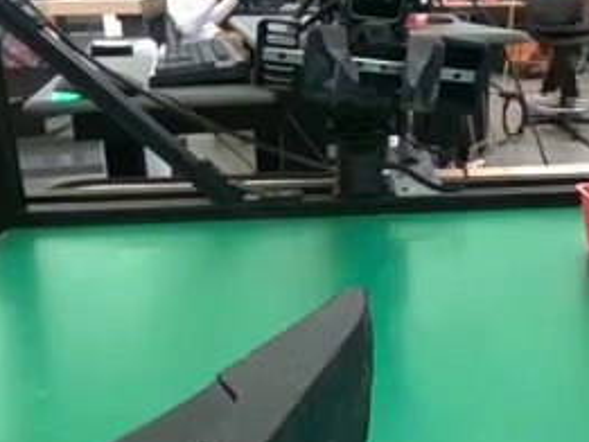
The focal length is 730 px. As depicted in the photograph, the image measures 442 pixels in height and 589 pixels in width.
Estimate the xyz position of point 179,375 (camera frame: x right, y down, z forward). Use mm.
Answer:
(-77, 108, 538)

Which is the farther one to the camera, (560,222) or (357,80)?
(560,222)

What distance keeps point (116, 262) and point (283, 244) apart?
0.522 feet

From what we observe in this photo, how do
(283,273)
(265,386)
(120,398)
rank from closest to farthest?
(265,386)
(120,398)
(283,273)

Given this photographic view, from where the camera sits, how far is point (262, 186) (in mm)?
875

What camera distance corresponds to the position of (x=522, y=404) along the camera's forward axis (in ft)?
1.51

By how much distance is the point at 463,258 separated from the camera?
69.5 centimetres

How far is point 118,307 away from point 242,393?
23.49 inches

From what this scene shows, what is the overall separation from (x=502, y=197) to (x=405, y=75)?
28.7 centimetres

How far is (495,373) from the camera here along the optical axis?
501 mm

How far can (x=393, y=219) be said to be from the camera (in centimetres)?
81.0

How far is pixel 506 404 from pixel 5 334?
1.284 ft

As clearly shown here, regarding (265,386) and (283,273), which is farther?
(283,273)

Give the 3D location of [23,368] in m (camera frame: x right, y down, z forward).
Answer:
(-0.188, 0.105, 0.567)

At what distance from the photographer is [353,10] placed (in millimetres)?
570

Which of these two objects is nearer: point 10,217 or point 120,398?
point 120,398

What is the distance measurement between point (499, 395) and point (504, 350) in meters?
0.06

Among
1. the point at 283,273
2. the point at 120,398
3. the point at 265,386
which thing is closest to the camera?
the point at 265,386

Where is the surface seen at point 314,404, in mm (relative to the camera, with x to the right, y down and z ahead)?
(2, 19, 76)

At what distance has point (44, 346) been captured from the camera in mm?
598

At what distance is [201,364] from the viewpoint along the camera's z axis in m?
0.55

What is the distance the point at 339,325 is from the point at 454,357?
0.46 m

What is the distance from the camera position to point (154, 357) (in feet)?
1.85
